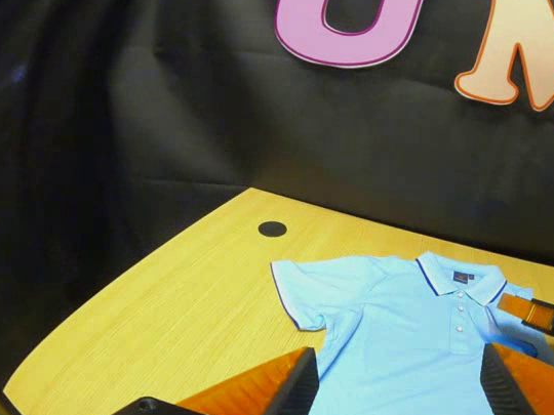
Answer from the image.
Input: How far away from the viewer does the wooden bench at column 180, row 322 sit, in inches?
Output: 15.9 in
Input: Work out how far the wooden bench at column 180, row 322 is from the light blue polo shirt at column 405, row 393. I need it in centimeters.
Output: 29.5 cm
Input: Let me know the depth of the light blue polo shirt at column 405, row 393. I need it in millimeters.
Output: 283 mm
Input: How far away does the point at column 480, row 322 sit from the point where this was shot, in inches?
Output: 14.4 in
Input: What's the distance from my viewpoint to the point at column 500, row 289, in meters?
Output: 0.422 m
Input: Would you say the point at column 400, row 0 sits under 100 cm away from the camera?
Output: yes
